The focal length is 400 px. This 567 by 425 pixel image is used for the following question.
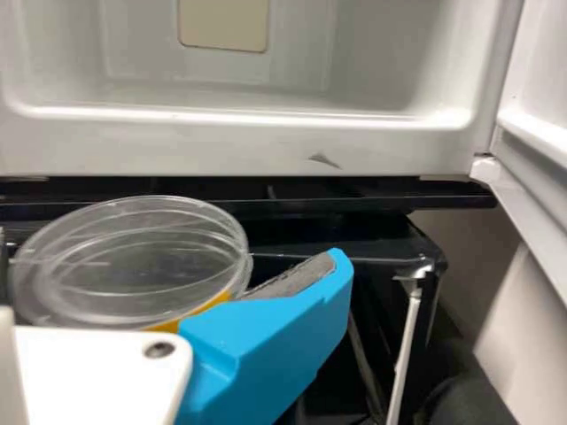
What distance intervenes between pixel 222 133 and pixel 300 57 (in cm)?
30.5

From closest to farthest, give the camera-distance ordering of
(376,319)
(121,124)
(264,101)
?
(121,124) → (376,319) → (264,101)

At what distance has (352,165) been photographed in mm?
256

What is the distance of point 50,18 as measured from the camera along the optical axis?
0.841 ft

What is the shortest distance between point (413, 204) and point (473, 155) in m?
0.06

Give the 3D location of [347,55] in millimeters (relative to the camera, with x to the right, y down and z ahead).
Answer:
(74, -178, 455)

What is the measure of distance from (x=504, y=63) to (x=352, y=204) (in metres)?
0.13

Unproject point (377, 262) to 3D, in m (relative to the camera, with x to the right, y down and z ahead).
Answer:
(0.057, 0.031, 0.239)

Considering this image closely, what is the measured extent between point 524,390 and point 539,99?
20.8 cm

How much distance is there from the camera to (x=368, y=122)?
0.25 metres

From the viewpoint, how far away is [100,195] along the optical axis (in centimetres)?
22.5

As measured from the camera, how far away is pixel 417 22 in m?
0.32

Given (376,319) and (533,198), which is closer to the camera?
(533,198)

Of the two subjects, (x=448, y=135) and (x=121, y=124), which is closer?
(x=121, y=124)

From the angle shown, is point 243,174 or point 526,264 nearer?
point 243,174

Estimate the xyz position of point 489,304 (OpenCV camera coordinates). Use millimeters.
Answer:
(172, 77, 333)

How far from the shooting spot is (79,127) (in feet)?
0.69

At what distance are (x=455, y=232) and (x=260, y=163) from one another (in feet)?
0.76

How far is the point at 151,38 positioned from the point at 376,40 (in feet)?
0.80

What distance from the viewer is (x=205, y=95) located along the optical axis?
0.42 meters

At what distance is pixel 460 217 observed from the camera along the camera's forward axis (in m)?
0.37

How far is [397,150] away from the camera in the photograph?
0.26 meters

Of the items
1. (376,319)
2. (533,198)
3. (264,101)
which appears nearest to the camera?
(533,198)
